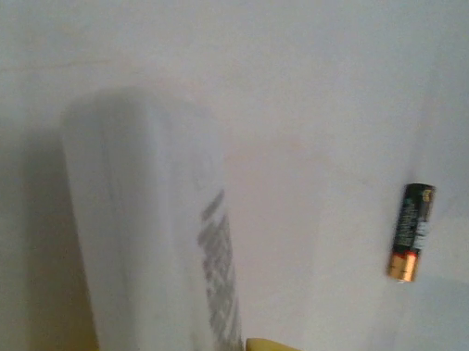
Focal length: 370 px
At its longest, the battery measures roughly 4 centimetres.
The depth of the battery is 15 centimetres.
